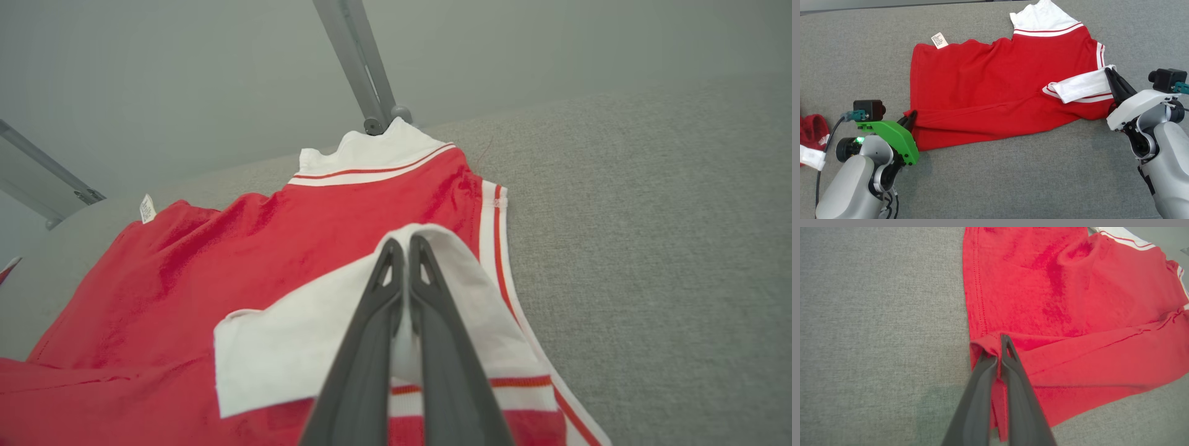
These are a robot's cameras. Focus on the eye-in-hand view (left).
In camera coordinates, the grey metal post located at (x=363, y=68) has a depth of 51.3cm.
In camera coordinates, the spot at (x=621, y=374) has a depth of 13.2cm.
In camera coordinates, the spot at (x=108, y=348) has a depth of 21.6cm.
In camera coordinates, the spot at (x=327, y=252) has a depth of 22.0cm.
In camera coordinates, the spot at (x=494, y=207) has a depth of 20.4cm.
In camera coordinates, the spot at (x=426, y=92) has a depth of 54.6cm.
